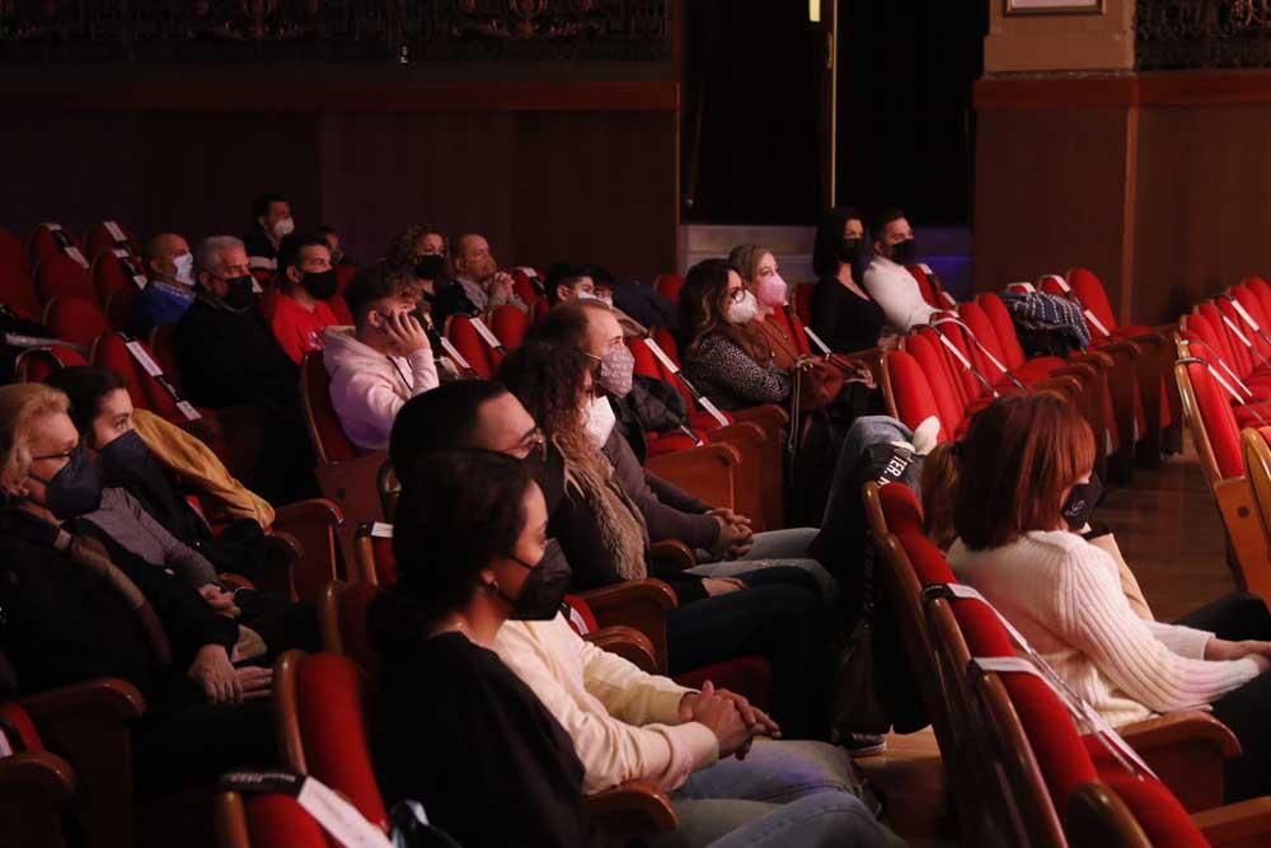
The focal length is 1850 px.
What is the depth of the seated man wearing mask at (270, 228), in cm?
879.7
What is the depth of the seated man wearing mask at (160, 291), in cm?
681.2
